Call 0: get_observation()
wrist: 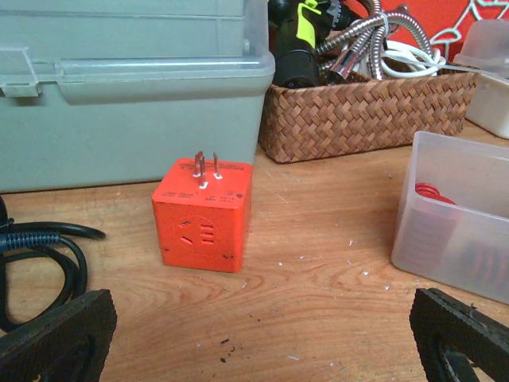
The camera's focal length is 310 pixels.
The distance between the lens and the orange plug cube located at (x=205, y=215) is 197 millimeters.
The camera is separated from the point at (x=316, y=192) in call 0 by 312 millimeters.
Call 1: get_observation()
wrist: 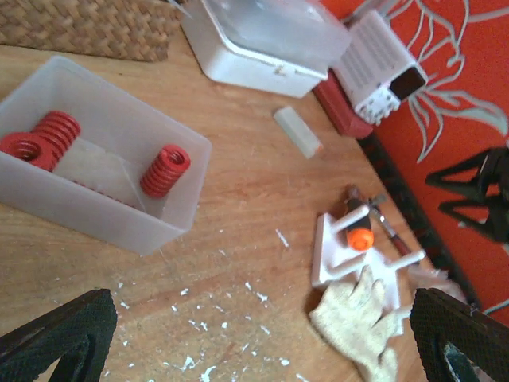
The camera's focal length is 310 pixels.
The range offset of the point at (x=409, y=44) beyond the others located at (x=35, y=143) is 494 millimeters.
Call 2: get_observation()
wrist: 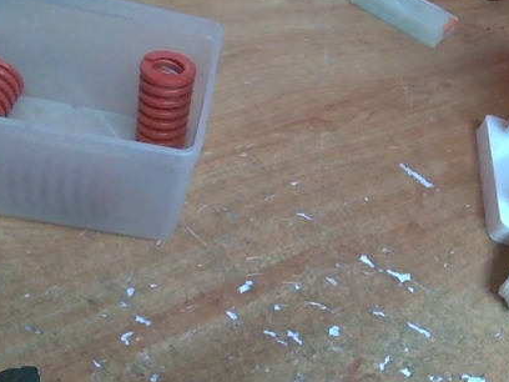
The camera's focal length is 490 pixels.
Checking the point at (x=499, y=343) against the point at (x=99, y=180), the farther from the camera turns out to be the point at (x=499, y=343).
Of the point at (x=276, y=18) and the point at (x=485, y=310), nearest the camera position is the point at (x=485, y=310).
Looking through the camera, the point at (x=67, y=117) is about 299 millimeters away.
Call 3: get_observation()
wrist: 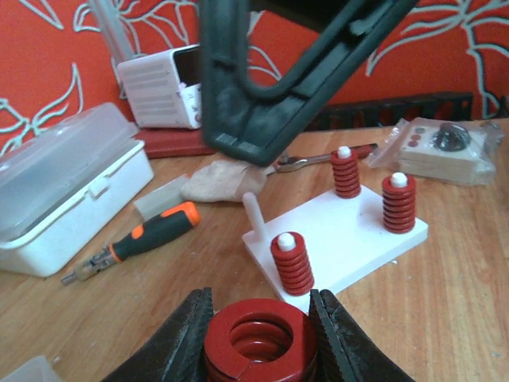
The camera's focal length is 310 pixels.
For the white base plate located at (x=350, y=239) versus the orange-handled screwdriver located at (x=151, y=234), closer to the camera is the white base plate.
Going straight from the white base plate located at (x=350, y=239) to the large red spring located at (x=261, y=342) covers 244 millimeters.
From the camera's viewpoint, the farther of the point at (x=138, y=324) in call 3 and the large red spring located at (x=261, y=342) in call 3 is the point at (x=138, y=324) in call 3.
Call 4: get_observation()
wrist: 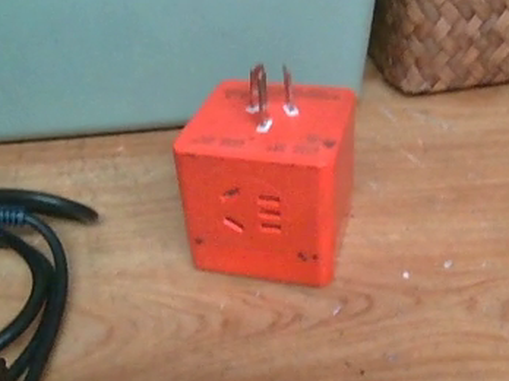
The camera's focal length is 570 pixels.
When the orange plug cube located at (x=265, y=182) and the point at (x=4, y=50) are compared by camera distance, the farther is the point at (x=4, y=50).
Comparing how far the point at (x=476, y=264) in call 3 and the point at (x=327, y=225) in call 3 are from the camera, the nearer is the point at (x=476, y=264) in call 3.
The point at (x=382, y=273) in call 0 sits 232 millimeters from the camera.
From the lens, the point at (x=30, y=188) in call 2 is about 222 millimeters away.
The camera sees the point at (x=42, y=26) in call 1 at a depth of 294 millimeters.
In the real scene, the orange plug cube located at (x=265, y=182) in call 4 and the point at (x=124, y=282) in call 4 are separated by 80 millimeters, point to point.
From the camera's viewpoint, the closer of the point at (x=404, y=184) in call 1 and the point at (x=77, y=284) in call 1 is the point at (x=77, y=284) in call 1.
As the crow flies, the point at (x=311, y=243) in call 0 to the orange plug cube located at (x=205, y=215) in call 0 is 99 millimeters.
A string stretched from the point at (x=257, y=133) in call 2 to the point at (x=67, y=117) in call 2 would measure 119 millimeters.
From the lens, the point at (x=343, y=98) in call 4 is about 226 millimeters away.
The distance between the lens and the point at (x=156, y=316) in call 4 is 224 millimeters.
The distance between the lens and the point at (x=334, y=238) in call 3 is 321 millimeters.
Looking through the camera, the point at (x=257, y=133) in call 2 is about 328 millimeters away.
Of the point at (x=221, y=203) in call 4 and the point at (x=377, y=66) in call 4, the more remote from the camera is the point at (x=377, y=66) in call 4.
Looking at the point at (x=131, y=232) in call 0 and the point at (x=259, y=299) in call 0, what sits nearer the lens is the point at (x=259, y=299) in call 0.
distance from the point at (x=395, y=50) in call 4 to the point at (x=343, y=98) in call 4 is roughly 120 millimeters
